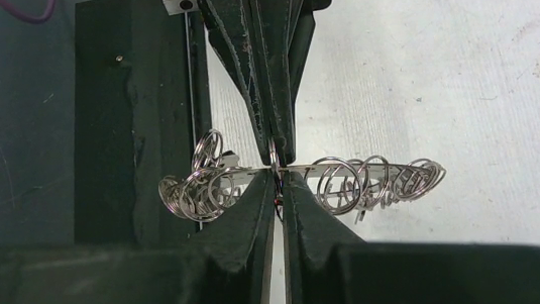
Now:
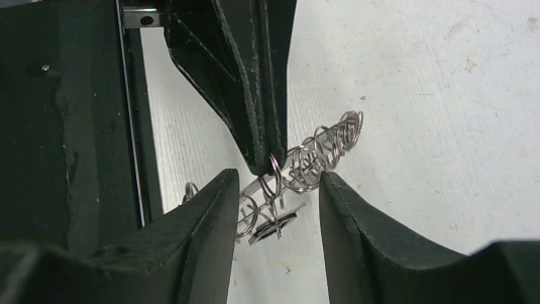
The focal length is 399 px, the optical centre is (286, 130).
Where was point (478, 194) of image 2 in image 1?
[536, 207]
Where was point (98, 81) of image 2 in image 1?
[164, 72]
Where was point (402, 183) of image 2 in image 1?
[453, 189]
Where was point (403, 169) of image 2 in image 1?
[455, 175]
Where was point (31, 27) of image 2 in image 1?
[108, 20]
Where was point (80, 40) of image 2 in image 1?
[150, 33]
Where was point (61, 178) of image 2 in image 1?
[129, 160]
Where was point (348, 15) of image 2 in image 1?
[410, 13]
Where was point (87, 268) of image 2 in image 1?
on the gripper
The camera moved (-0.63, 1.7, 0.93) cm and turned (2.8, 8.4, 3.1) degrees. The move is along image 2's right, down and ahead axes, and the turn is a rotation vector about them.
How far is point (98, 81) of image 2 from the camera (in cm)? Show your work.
Match in image 1: (164, 72)
Lens distortion: small
Without the rotation = (164, 72) rotated by (-2.8, -8.4, -3.1) degrees = (95, 98)
Shift in y = 98 - 81 = 17 px
Pixels from centre = 98 - 130 = -32 px
Depth = (focal length * move down - pixels from centre * move ahead) / shift = (399 * 1.7 - (-32) * 0.93) / 17 = (678.3 - (-29.76)) / 17 = 708.06 / 17 = 41.7 cm
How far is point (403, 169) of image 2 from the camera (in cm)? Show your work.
Match in image 1: (455, 175)
Lens distortion: small
Without the rotation = (455, 175) rotated by (-2.8, -8.4, -3.1) degrees = (393, 185)
Shift in y = 185 - 169 = 16 px
Pixels from centre = 185 - 130 = 55 px
Depth = (focal length * move down - pixels from centre * move ahead) / shift = (399 * 1.7 - 55 * 0.93) / 16 = (678.3 - 51.15) / 16 = 627.15 / 16 = 39.2 cm
